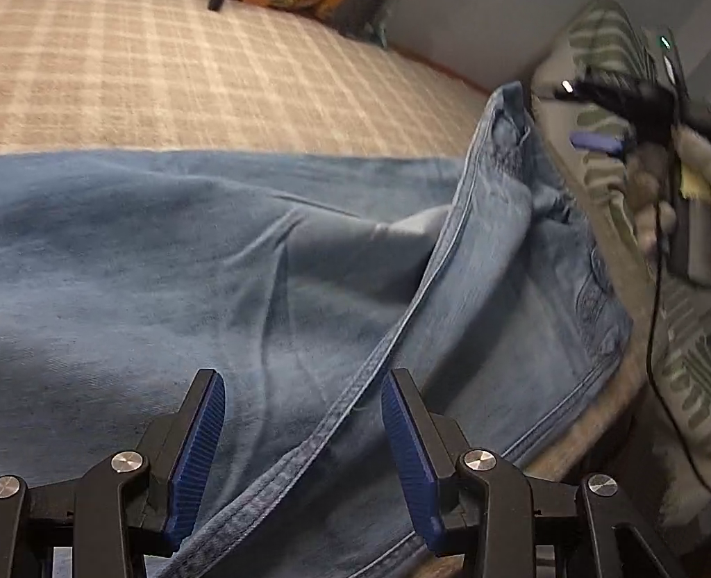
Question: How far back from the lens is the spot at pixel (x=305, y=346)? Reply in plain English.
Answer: From the lens, the spot at pixel (x=305, y=346) is about 188 millimetres away.

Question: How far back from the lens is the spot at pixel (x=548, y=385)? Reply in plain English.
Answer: From the lens, the spot at pixel (x=548, y=385) is about 282 millimetres away.

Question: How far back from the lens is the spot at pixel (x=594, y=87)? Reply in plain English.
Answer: From the lens, the spot at pixel (x=594, y=87) is about 246 millimetres away.

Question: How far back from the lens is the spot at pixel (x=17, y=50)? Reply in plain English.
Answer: From the lens, the spot at pixel (x=17, y=50) is about 192 millimetres away.

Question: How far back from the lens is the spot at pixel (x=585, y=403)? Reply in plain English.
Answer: From the lens, the spot at pixel (x=585, y=403) is about 304 millimetres away.

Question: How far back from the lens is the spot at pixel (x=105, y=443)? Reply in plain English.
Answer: From the lens, the spot at pixel (x=105, y=443) is about 116 millimetres away.

